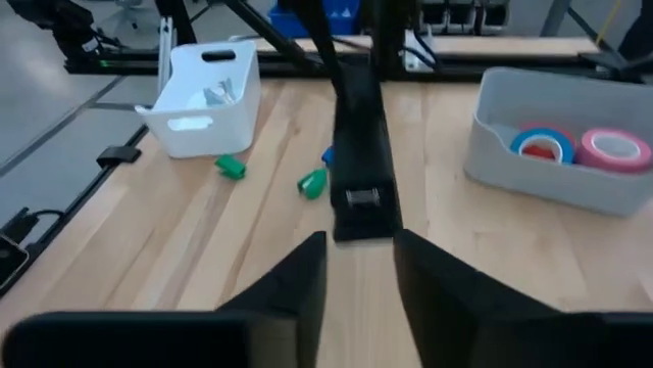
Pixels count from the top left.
The side offset from the fingertips to the rolls @ (x=595, y=154) works out to 10.6 inches to the right.
The rolls @ (x=595, y=154) lies at roughly 13.5 inches from the camera.
